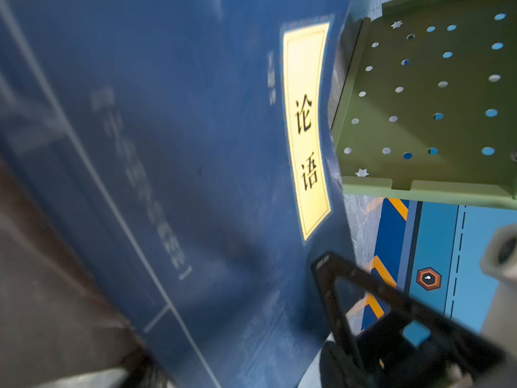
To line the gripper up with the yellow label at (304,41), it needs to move 25 millimetres right.
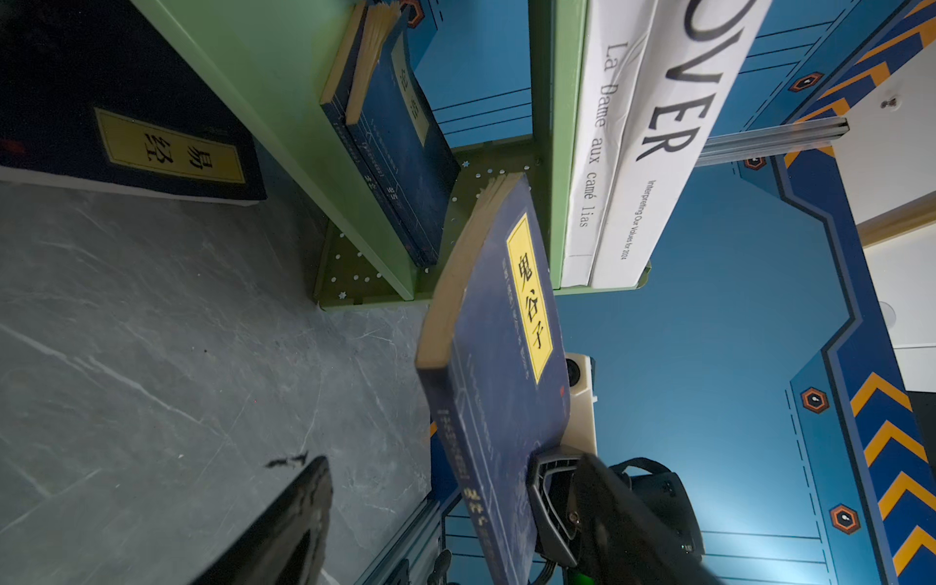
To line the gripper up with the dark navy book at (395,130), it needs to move 47 millimetres left.
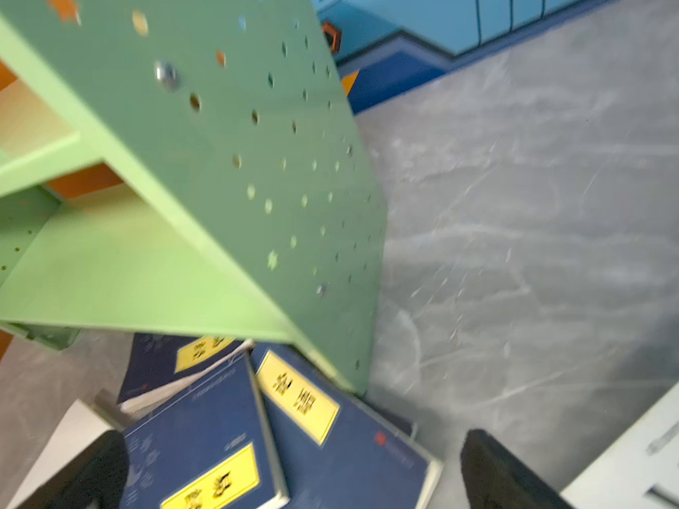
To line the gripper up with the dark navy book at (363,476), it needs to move 52 millimetres right.
